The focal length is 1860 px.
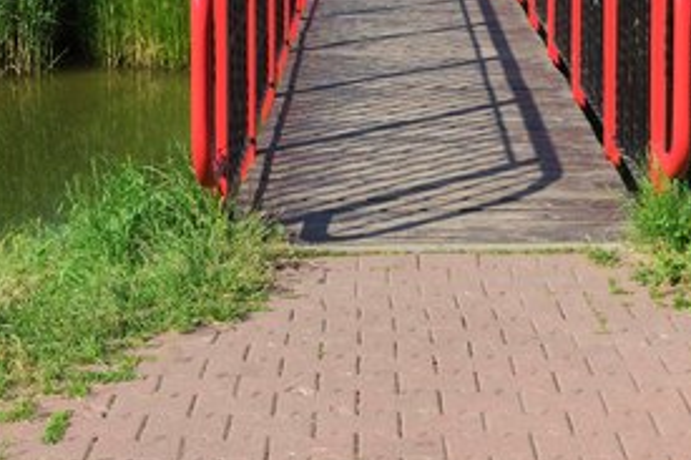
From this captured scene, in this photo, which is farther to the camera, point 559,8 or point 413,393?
point 559,8

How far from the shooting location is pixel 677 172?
7.19 metres

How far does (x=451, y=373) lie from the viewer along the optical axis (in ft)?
18.5

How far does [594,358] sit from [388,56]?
6.22 meters

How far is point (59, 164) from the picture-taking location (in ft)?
42.3

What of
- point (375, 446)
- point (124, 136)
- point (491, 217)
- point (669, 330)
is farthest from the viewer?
point (124, 136)

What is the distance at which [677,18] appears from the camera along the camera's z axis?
7.15m

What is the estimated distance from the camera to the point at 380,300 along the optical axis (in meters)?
6.46

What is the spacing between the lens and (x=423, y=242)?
23.7ft

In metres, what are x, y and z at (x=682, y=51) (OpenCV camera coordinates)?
(1.31, -0.69, 7.15)

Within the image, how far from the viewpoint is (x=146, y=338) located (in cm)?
603

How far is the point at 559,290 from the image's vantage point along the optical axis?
6.58m

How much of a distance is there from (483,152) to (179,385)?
11.9 feet

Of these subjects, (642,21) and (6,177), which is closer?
(642,21)

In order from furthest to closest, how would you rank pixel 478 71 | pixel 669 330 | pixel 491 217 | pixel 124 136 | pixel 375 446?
1. pixel 124 136
2. pixel 478 71
3. pixel 491 217
4. pixel 669 330
5. pixel 375 446

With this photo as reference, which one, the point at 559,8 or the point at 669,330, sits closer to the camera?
the point at 669,330

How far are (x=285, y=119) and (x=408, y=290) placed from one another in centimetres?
330

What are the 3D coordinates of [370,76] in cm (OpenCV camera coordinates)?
(15, -91, 1101)

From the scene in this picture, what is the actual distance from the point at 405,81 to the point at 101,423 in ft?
19.3

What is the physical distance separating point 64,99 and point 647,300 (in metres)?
9.69

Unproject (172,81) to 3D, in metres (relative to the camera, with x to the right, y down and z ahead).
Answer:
(-1.50, -1.28, 16.05)

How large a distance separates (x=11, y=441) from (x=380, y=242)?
246 centimetres

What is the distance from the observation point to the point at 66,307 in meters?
6.23
